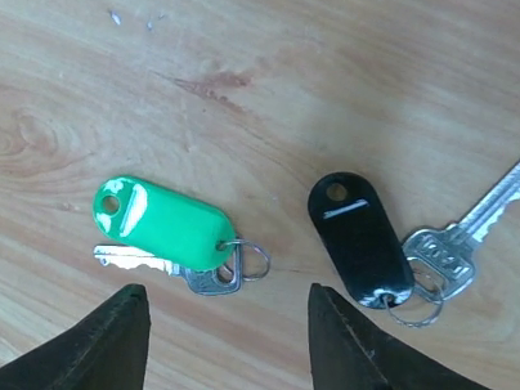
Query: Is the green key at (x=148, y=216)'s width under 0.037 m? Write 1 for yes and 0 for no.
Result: 1
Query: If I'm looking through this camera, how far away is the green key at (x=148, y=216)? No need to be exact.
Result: 0.18 m
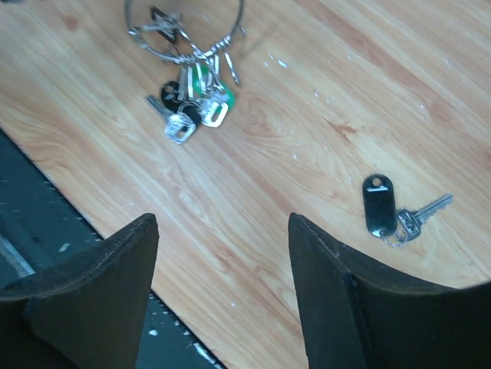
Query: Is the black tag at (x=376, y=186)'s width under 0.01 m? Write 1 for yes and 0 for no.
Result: 0
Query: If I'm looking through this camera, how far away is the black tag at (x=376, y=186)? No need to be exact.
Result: 0.25 m
